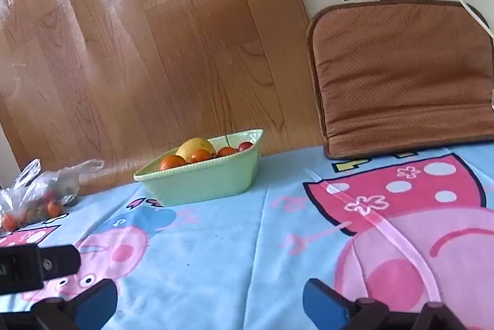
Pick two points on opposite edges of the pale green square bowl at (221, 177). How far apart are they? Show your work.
Real size ≈ 15.8 cm
Opposite edges: (142, 184), (258, 158)
Size in the image = √((258 - 142)² + (184 - 158)²) = 119 px
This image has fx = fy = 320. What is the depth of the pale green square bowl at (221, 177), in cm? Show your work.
Distance from the camera = focal length × real size / size in the image = 320 × 15.8 / 119 = 42.5 cm
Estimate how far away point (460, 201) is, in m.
0.225
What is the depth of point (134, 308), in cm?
24.7
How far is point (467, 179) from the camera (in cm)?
25.0
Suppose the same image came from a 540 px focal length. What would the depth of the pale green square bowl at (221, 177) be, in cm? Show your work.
Distance from the camera = focal length × real size / size in the image = 540 × 15.8 / 119 = 71.7 cm
